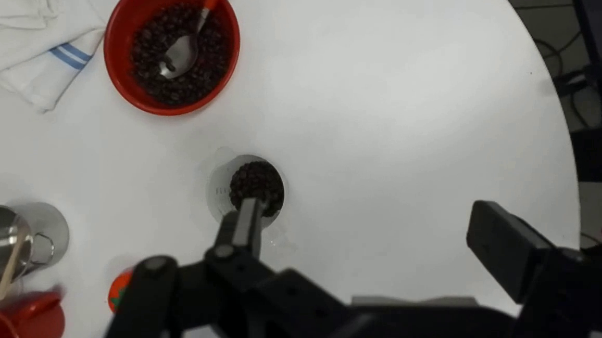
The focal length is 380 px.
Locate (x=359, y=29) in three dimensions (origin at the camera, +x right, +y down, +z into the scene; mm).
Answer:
(71, -169, 466)

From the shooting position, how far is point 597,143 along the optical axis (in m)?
0.46

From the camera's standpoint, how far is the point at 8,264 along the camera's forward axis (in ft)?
1.42

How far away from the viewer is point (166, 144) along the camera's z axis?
0.49 meters

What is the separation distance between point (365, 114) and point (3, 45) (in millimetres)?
480

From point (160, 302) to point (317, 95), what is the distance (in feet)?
1.32

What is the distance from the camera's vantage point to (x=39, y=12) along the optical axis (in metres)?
0.49

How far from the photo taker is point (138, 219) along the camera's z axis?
1.633 ft

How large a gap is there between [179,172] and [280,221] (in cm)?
14.7

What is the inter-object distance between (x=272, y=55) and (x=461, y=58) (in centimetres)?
22.5

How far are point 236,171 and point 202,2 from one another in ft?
0.69

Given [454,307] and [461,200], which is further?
[461,200]

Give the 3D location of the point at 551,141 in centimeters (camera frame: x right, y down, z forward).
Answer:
(28.1, -3.1, 43.7)

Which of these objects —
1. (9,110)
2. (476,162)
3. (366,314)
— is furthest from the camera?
(9,110)

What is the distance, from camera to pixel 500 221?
142mm

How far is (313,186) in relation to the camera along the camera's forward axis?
471 mm

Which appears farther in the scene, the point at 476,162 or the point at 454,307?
the point at 476,162

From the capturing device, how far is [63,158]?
510mm

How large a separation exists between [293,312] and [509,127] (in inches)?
17.23

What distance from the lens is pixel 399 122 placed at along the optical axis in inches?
18.07

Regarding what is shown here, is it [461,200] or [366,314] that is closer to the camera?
[366,314]

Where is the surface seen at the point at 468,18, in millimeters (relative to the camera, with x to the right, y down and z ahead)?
(195, -176, 450)

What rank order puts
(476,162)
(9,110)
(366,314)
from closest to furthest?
(366,314) < (476,162) < (9,110)
